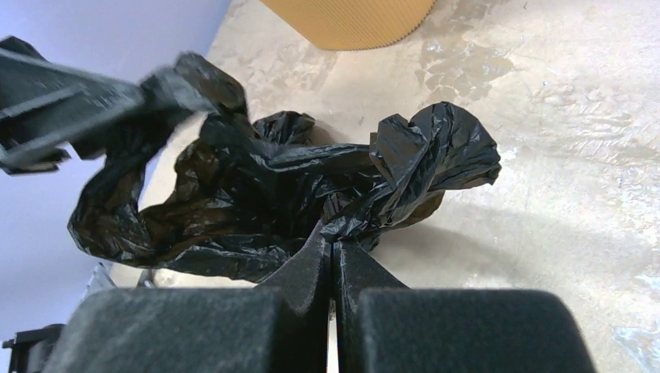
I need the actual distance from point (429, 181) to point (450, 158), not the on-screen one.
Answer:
0.014 metres
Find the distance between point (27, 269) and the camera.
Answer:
0.632 metres
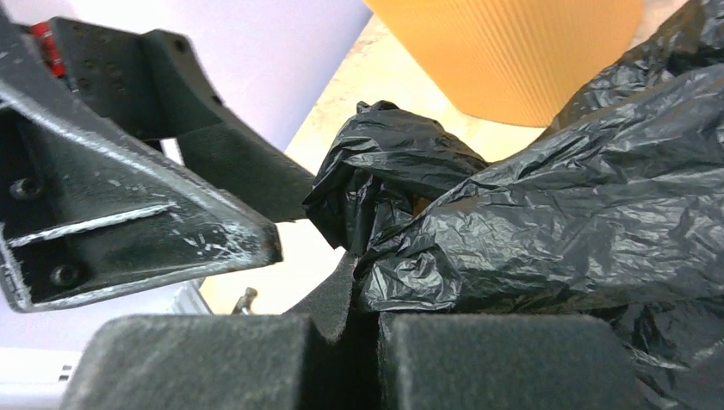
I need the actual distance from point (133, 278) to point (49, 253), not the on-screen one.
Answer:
0.030 metres
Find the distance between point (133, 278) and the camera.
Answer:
0.124 metres
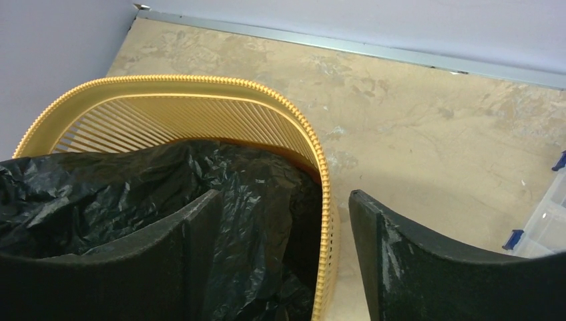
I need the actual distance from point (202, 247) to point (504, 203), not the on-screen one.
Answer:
0.421 metres
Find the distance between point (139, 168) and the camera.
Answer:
0.220 metres
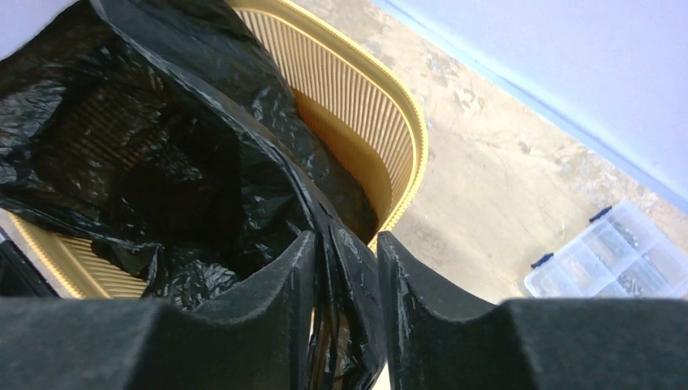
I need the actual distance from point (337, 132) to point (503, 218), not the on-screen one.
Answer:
0.310 metres
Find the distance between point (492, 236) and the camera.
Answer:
0.523 metres
